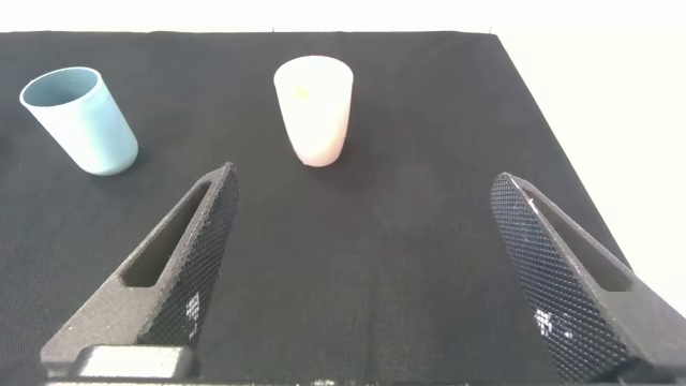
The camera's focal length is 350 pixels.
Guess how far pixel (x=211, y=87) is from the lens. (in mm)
597 mm
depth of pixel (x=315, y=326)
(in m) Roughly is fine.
0.35 m
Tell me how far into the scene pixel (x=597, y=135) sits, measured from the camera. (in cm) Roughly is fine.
49 cm
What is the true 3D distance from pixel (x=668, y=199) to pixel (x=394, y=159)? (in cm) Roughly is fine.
33 cm
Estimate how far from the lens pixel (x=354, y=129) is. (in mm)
524 mm
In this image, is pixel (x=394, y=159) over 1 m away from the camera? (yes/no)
no
